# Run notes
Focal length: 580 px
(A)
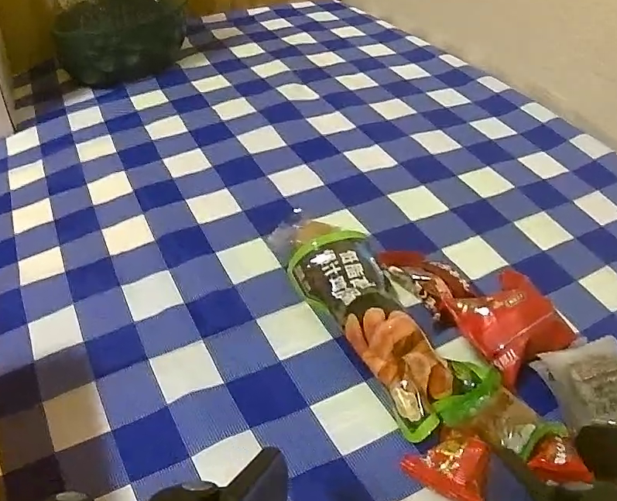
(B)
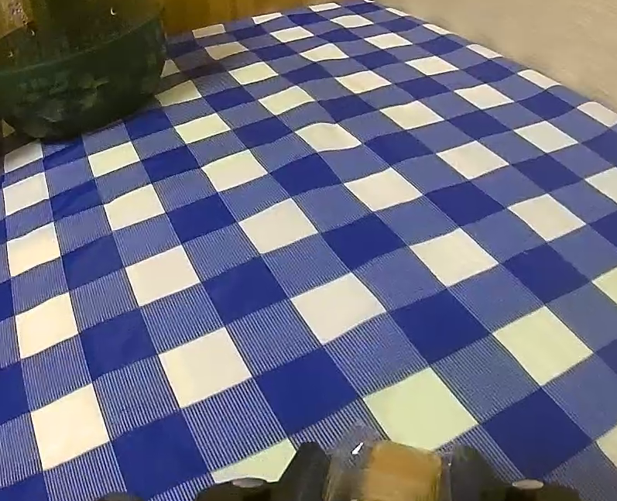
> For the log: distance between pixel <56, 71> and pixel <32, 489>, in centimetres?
23.8
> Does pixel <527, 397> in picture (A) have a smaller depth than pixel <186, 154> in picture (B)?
yes
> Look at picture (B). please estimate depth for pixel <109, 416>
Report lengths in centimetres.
18.5
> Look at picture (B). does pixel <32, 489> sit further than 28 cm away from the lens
no
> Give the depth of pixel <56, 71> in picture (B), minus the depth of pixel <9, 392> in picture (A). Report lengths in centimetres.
6.5
